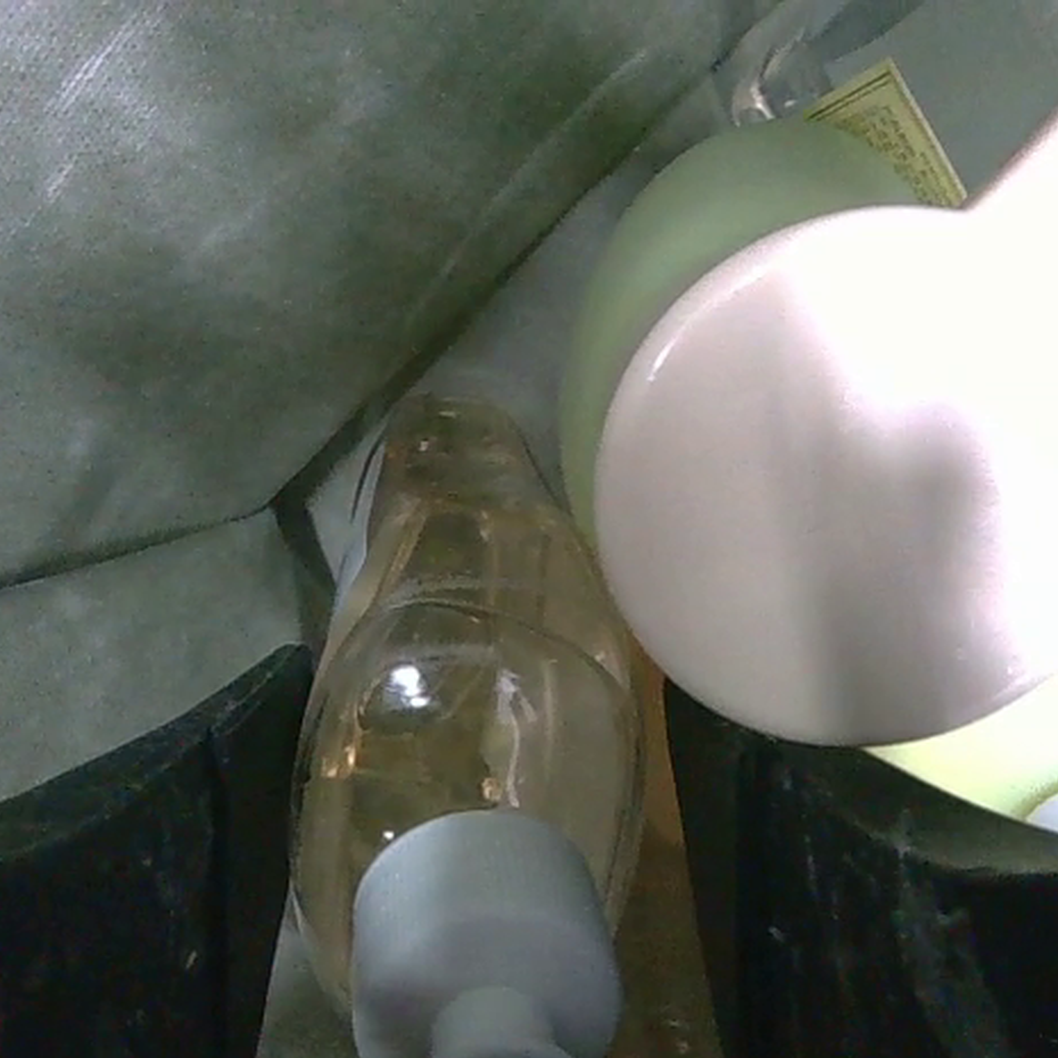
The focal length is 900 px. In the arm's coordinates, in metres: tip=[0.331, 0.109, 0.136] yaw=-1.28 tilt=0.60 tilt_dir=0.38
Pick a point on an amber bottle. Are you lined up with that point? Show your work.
Amber bottle: pixel (463, 569)
Where the gripper would land if lowered straight down: (493, 660)
Error right in the image ≈ -0.004 m
Error up in the image ≈ 0.018 m
Image right, in the arm's axes = (cos(yaw), sin(yaw)) = (cos(-1.28), sin(-1.28)) = (0.287, -0.958)
Image up, in the arm's axes = (-sin(yaw), cos(yaw)) = (0.958, 0.287)
Move = error right * image right + error up * image up = -0.004 * (0.287, -0.958) + 0.018 * (0.958, 0.287) = (0.016, 0.009) m
Goal = tip + move = (0.331, 0.109) + (0.016, 0.009) = (0.347, 0.118) m
Distance to move = sqrt(0.016^2 + 0.009^2) = 0.018 m
Lined up (within 0.02 m)? 0.018 < 0.02, so yes
